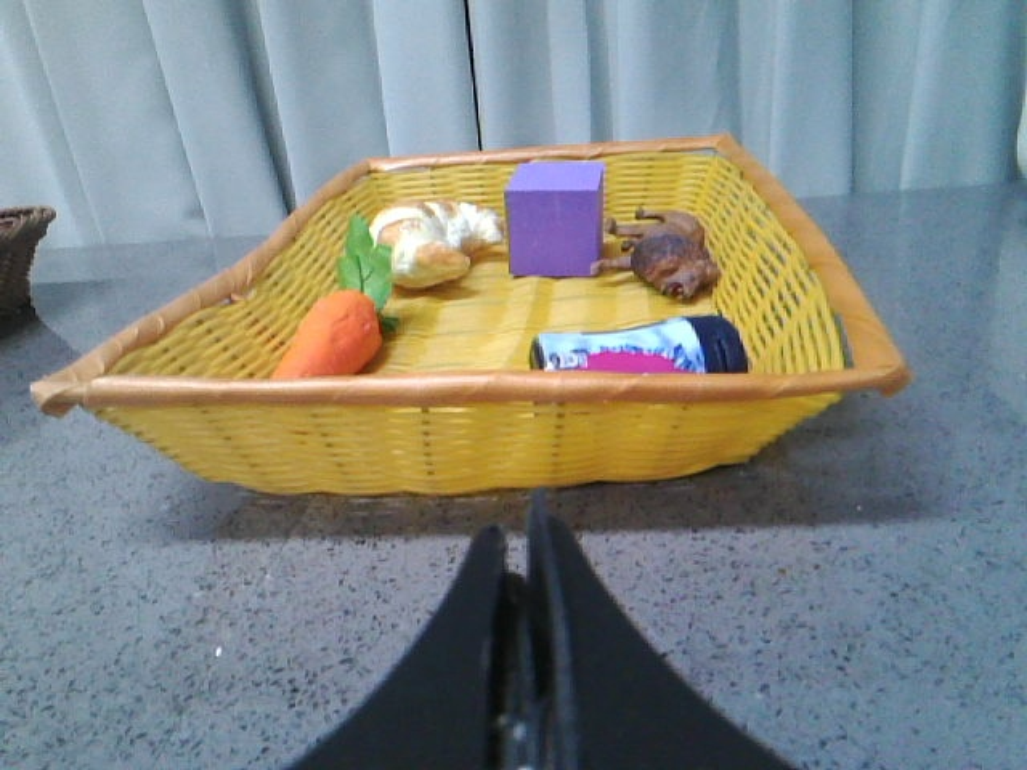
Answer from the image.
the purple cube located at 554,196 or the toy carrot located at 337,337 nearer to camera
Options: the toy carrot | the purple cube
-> the toy carrot
